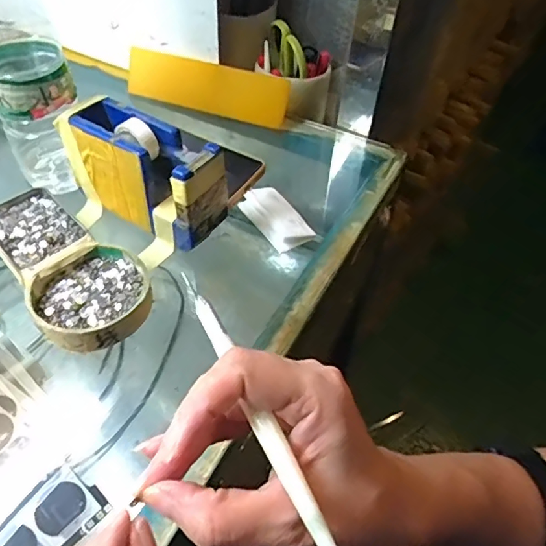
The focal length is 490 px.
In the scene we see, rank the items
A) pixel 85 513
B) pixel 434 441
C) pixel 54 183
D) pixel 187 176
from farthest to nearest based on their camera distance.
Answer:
1. pixel 434 441
2. pixel 54 183
3. pixel 187 176
4. pixel 85 513

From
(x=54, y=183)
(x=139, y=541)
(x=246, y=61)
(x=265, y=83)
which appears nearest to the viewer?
(x=139, y=541)

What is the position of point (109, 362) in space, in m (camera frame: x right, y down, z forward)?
(-0.176, 0.095, 0.525)

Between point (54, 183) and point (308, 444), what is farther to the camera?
point (54, 183)

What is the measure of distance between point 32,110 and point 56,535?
0.957ft

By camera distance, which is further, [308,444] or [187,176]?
[187,176]

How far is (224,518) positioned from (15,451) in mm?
166

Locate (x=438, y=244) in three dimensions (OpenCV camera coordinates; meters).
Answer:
(0.365, -0.065, 1.117)

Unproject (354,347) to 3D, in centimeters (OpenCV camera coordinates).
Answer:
(20.2, 18.6, 125.7)

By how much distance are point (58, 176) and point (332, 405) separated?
355mm

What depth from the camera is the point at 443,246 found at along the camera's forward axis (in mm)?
1128

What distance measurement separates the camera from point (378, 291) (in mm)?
1212

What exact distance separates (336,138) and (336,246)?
0.17 meters

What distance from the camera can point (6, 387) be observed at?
308 mm

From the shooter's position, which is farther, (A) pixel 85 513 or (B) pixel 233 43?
(B) pixel 233 43

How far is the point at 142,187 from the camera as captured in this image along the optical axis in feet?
1.21

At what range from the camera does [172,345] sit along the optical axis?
546 mm

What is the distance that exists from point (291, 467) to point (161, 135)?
269 mm

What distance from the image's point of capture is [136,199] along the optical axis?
38.3cm

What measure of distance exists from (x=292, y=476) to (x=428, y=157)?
831mm

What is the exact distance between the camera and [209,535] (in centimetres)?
18.0

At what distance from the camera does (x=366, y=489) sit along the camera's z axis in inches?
8.04

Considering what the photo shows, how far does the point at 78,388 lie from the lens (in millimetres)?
501
